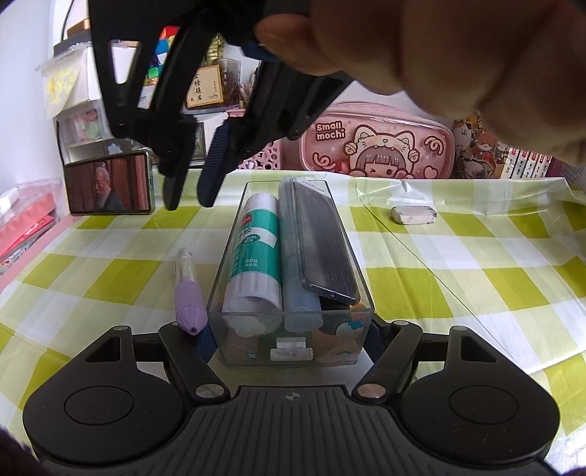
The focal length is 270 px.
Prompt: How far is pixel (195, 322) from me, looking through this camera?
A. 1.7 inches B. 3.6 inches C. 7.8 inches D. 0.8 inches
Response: B

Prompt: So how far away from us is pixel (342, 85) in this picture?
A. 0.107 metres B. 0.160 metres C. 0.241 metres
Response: A

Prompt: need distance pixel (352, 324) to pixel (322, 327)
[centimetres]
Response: 1.3 centimetres

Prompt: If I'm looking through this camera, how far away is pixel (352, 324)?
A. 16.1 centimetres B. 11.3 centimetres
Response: B

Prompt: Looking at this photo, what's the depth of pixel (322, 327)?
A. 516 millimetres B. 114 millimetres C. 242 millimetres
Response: B

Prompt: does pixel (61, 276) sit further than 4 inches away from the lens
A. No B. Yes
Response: B

